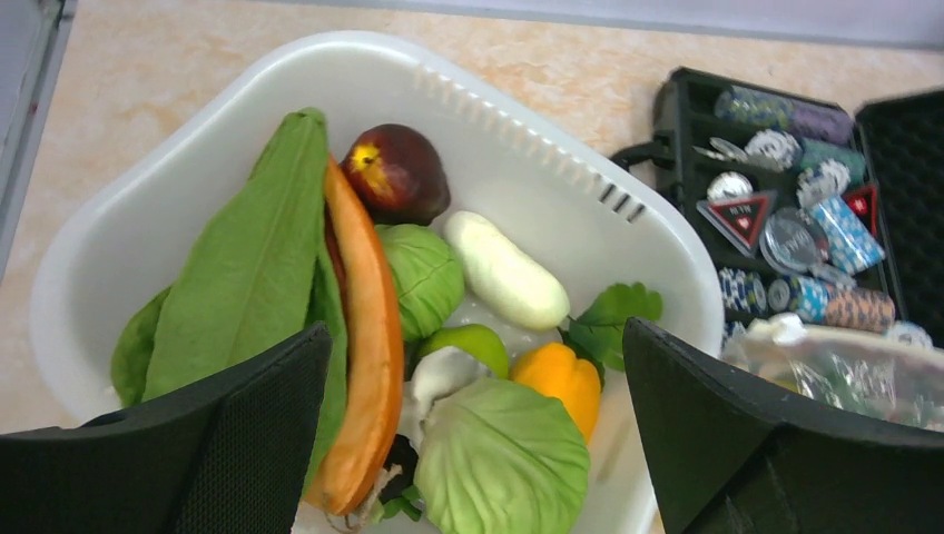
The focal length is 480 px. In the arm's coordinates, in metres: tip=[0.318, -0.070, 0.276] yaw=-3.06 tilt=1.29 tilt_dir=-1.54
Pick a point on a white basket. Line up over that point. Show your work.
White basket: at (581, 216)
Where the gripper would land: (434, 402)
Gap right in the picture ≈ 0.102 m
Gap up in the picture ≈ 0.135 m
Picture right, in the arm's axes = (cos(yaw), sin(yaw)) = (cos(-3.06), sin(-3.06)) = (-0.997, -0.082)
Picture up, in the arm's axes = (-sin(yaw), cos(yaw)) = (0.082, -0.997)
Move = gap right * picture right + gap up * picture up = 0.102 * (-0.997, -0.082) + 0.135 * (0.082, -0.997) = (-0.091, -0.143) m
New position = tip + move = (0.318, -0.070) + (-0.091, -0.143) = (0.227, -0.213) m
Length of the move = sqrt((-0.091)^2 + (-0.143)^2) = 0.169 m
Already lined up (within 0.02 m)? 0.169 >= 0.02, so no
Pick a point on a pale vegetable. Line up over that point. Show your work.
Pale vegetable: at (512, 284)
Where the gripper would land: (434, 402)
Gap right in the picture ≈ 0.062 m
Gap up in the picture ≈ 0.100 m
Picture right, in the arm's axes = (cos(yaw), sin(yaw)) = (cos(-3.06), sin(-3.06)) = (-0.997, -0.082)
Picture up, in the arm's axes = (-sin(yaw), cos(yaw)) = (0.082, -0.997)
Move = gap right * picture right + gap up * picture up = 0.062 * (-0.997, -0.082) + 0.100 * (0.082, -0.997) = (-0.054, -0.105) m
New position = tip + move = (0.318, -0.070) + (-0.054, -0.105) = (0.264, -0.175) m
Length of the move = sqrt((-0.054)^2 + (-0.105)^2) = 0.118 m
Already lined up (within 0.02 m)? 0.118 >= 0.02, so no
